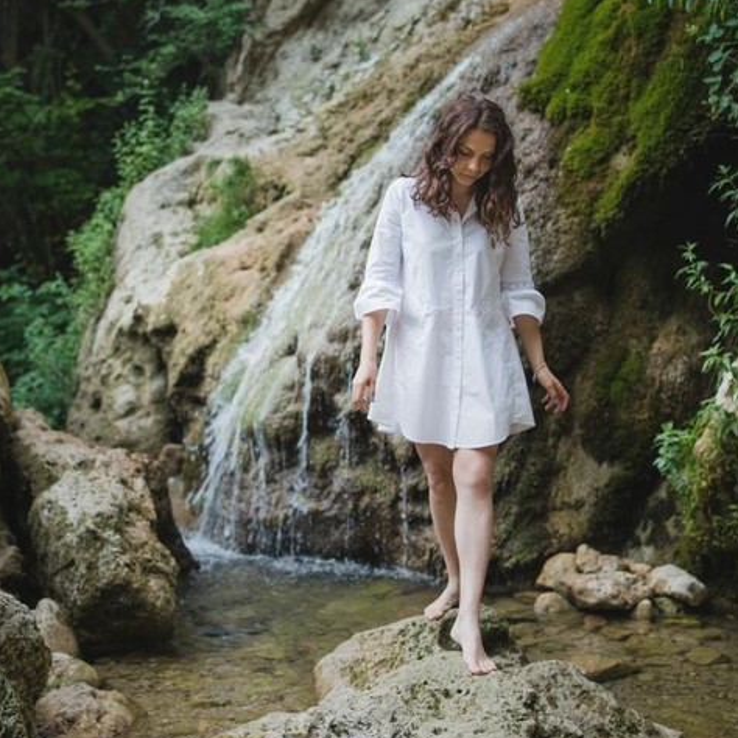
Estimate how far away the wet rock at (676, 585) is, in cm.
448.4
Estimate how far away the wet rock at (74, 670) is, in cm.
389.6
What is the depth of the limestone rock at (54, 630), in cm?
426.6
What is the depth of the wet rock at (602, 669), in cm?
382.2
